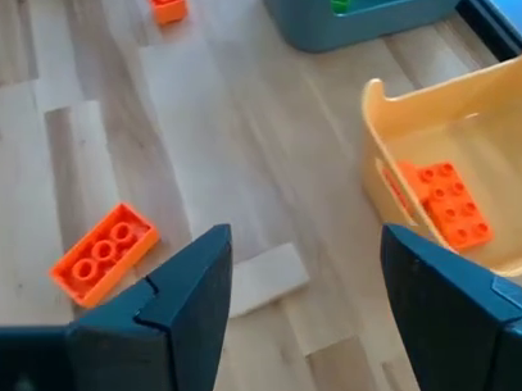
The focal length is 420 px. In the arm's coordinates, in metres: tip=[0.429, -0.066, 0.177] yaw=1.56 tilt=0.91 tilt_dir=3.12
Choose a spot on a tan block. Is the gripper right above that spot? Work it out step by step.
Tan block: at (263, 277)
Spot straight below the gripper: (284, 350)
Error right in the picture ≈ -0.014 m
Error up in the picture ≈ 0.043 m
Picture right, in the arm's axes = (cos(yaw), sin(yaw)) = (cos(1.56), sin(1.56)) = (0.011, 1.000)
Picture up, in the arm's axes = (-sin(yaw), cos(yaw)) = (-1.000, 0.011)
Move = error right · picture right + error up · picture up = -0.014 · (0.011, 1.000) + 0.043 · (-1.000, 0.011) = (-0.043, -0.014) m
New position = tip + move = (0.429, -0.066) + (-0.043, -0.014) = (0.386, -0.080) m
Distance to move = √((-0.043)² + (-0.014)²) = 0.045 m
Lined up (within 0.02 m)? 0.045 ≥ 0.02, so no
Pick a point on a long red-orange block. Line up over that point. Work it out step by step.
Long red-orange block: at (101, 253)
Spot straight below the gripper: (284, 350)
Error right in the picture ≈ -0.122 m
Error up in the picture ≈ 0.056 m
Picture right, in the arm's axes = (cos(yaw), sin(yaw)) = (cos(1.56), sin(1.56)) = (0.011, 1.000)
Picture up, in the arm's axes = (-sin(yaw), cos(yaw)) = (-1.000, 0.011)
Move = error right · picture right + error up · picture up = -0.122 · (0.011, 1.000) + 0.056 · (-1.000, 0.011) = (-0.057, -0.121) m
New position = tip + move = (0.429, -0.066) + (-0.057, -0.121) = (0.372, -0.187) m
Distance to move = √((-0.057)² + (-0.121)²) = 0.134 m
Already lined up (within 0.02 m)? 0.134 ≥ 0.02, so no
